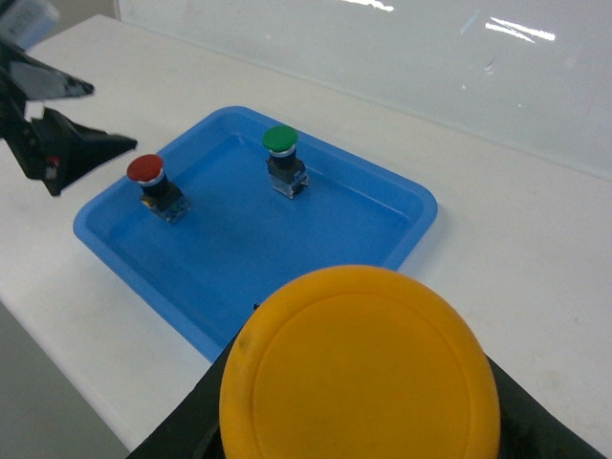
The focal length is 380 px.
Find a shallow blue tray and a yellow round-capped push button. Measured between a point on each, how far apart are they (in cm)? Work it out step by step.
Shallow blue tray: at (245, 239), depth ≈ 40.8 cm
Yellow round-capped push button: at (354, 365), depth ≈ 6.2 cm
Difference across the image ≈ 7.8 cm
Depth difference = 40.8 − 6.2 = 34.6 cm
Total distance = √(difference across the image² + depth difference²) = √(7.8² + 34.6²) = 35.5 cm
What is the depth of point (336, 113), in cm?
52.9
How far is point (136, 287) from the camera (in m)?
0.354
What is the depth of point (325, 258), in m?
0.382
